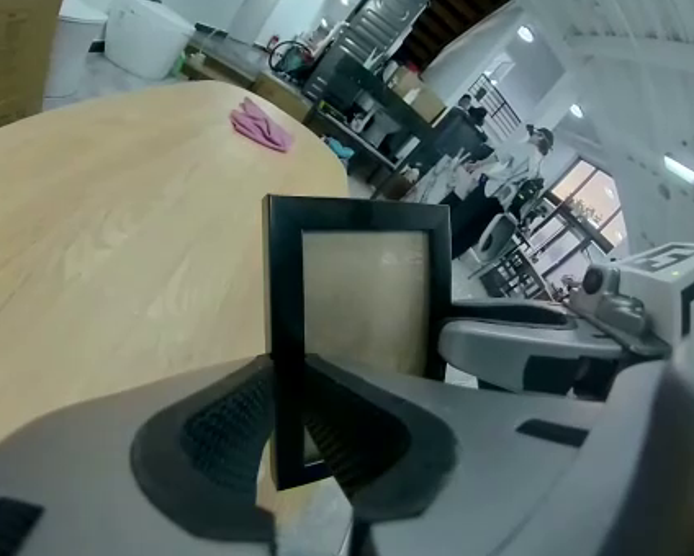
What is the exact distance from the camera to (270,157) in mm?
439

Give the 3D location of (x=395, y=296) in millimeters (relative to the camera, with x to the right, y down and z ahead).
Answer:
(26, 10, 137)

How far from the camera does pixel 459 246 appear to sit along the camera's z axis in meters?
2.179

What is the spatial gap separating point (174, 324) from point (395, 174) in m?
2.351

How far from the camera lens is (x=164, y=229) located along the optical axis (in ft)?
0.639

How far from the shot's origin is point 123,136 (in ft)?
0.654

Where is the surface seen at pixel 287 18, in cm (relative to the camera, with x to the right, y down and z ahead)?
(-83.0, -489.1, 308.4)

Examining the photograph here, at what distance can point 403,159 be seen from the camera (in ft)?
7.116

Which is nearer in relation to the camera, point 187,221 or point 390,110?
point 187,221

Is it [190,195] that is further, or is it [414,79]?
[414,79]

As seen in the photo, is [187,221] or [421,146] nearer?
[187,221]

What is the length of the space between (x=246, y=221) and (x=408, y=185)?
8.835 ft

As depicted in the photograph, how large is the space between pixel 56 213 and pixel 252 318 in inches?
8.17

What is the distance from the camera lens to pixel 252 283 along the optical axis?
9.65 inches

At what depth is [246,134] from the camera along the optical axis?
16.57 inches

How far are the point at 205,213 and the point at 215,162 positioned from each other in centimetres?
12.2

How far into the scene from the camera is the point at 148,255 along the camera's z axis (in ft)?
0.560

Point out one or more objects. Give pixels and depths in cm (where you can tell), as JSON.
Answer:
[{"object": "window", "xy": [568, 188]}, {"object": "table", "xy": [67, 267], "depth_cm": 11.3}]
